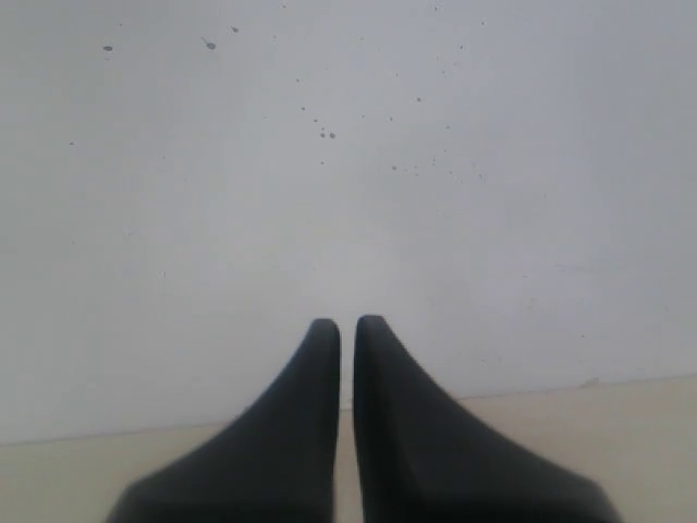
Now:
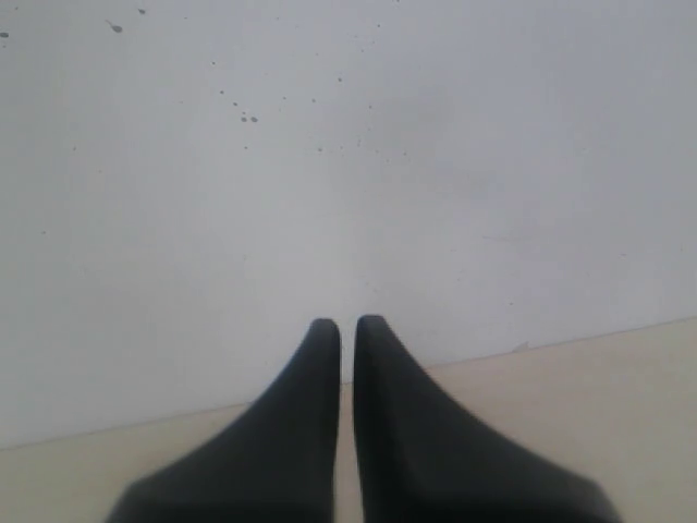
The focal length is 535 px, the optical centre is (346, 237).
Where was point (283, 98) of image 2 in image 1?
[361, 117]
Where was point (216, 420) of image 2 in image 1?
hidden
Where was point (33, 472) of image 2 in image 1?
[99, 461]
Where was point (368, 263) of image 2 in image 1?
[433, 284]
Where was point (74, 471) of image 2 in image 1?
[138, 463]
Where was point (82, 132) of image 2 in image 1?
[171, 141]
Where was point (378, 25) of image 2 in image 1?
[461, 48]
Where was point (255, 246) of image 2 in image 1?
[323, 259]
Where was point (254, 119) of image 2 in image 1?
[332, 135]
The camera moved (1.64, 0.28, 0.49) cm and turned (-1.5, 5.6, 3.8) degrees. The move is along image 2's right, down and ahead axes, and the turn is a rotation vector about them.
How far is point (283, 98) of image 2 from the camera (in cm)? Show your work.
Same point in image 1: (361, 117)
Lens distortion: small
With the camera's turn undone = (361, 117) rotated by (1.5, -5.6, -3.8) degrees = (300, 103)
Shift in x = 300 - 283 = 17 px
Pixels from centre = 300 - 346 = -46 px
Depth = (focal length * move right - pixels from centre * move ahead) / shift = (535 * 1.64 - (-46) * 0.49) / 17 = (877.4 - (-22.54)) / 17 = 899.94 / 17 = 52.9 cm
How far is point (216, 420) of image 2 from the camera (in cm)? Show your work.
Same point in image 1: hidden, so can't triangulate
Estimated depth ≈ 60.7 cm
